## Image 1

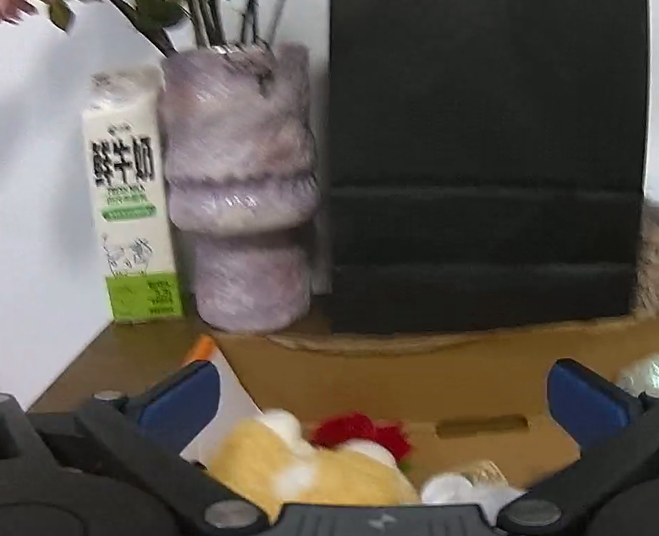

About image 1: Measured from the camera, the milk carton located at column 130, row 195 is forty-four centimetres away.
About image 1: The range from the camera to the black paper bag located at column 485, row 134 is thirty-seven centimetres.
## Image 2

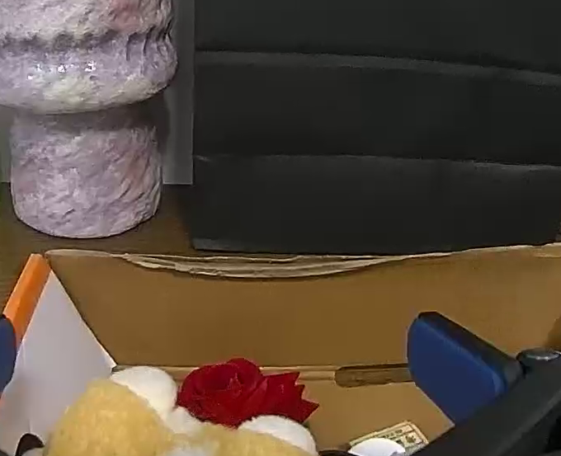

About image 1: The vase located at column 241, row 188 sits thirty-nine centimetres from the camera.
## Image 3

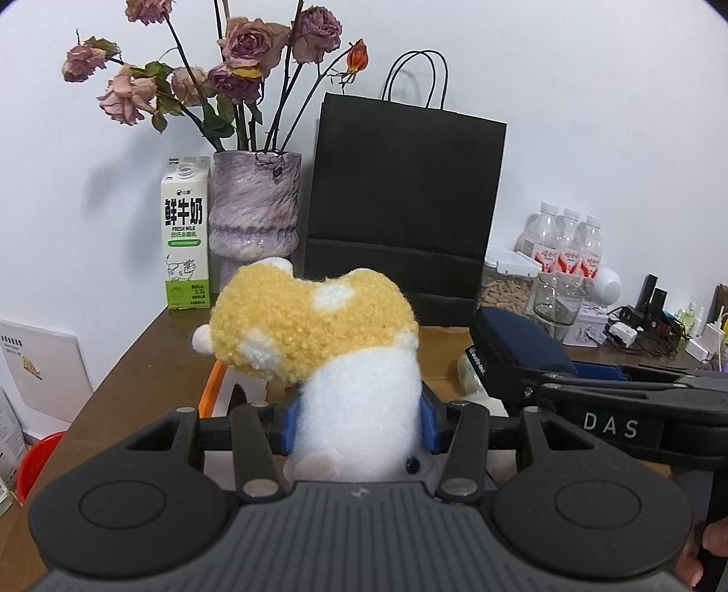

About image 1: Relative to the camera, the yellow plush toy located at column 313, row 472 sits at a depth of nineteen centimetres.
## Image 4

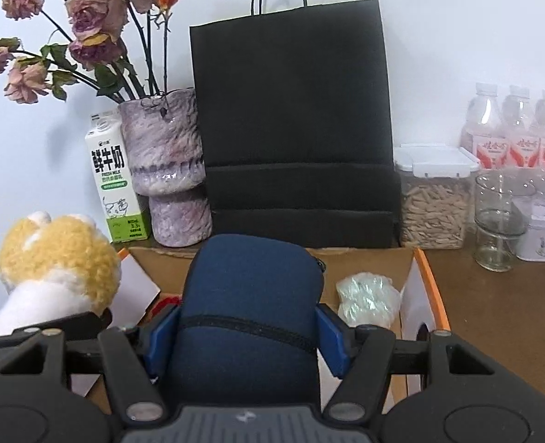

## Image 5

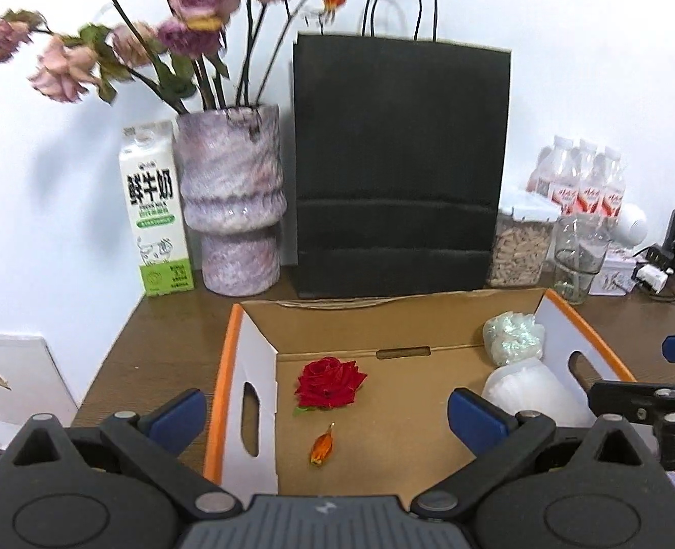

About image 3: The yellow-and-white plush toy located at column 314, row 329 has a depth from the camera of fourteen centimetres.
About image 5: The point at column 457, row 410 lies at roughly thirteen centimetres from the camera.
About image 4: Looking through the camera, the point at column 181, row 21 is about forty-nine centimetres away.
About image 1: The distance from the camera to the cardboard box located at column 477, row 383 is thirty centimetres.
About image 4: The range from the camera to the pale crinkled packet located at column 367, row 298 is twenty-nine centimetres.
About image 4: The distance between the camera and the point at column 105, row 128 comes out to fifty-one centimetres.
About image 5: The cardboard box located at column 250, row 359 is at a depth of thirty-one centimetres.
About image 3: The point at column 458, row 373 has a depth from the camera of forty centimetres.
